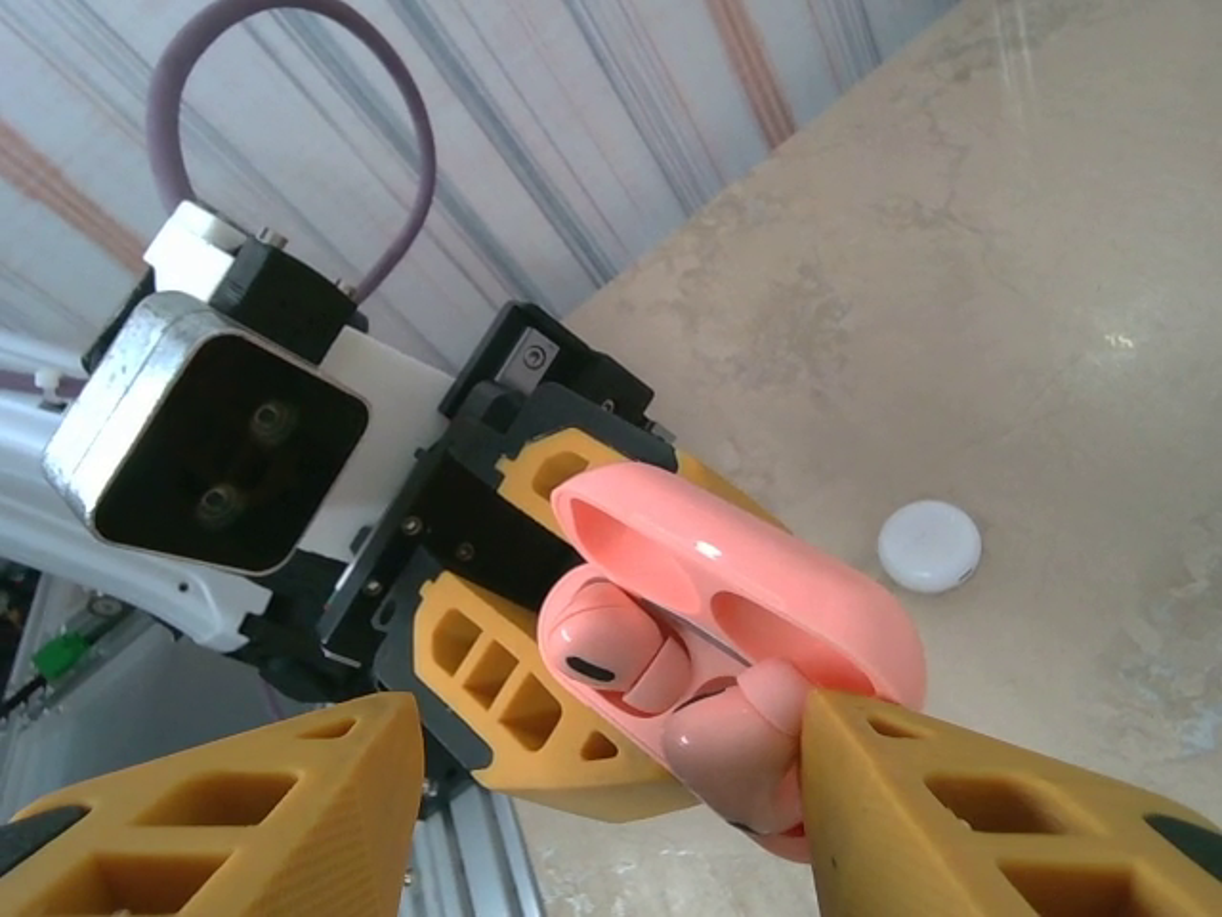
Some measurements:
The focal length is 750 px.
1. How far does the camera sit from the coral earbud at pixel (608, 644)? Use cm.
11.2 centimeters
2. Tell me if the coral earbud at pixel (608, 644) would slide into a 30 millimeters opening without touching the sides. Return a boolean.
true
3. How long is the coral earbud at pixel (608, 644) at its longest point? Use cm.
2.2 centimeters
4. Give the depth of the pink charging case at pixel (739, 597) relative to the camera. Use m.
0.102 meters
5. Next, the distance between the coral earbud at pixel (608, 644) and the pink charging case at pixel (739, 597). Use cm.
2.3 centimeters
